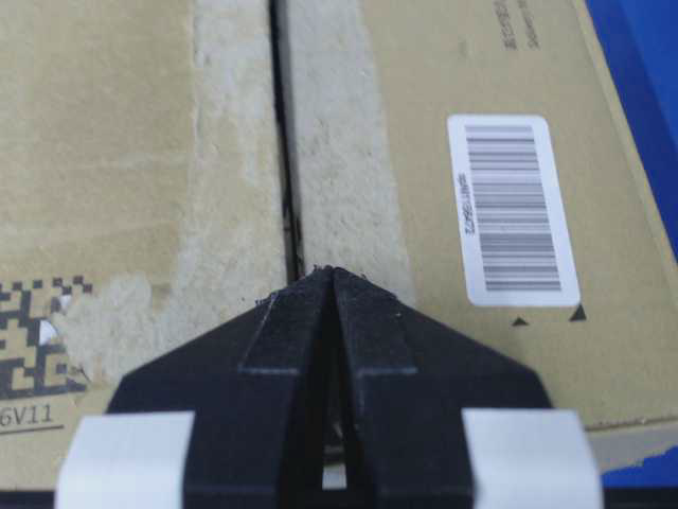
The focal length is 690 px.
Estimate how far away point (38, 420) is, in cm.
14.6
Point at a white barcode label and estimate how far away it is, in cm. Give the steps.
Location: (514, 207)
Edge pixels: (458, 217), (562, 206)
Apparent size = sqrt((562 - 458)^2 + (217 - 206)^2) = 105 px
Physical size ≈ 2.7 cm
Depth = focal length * physical size / apparent size = 690 * 2.7 / 105 = 17.7 cm
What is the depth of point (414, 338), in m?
0.111
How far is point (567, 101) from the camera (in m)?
0.187
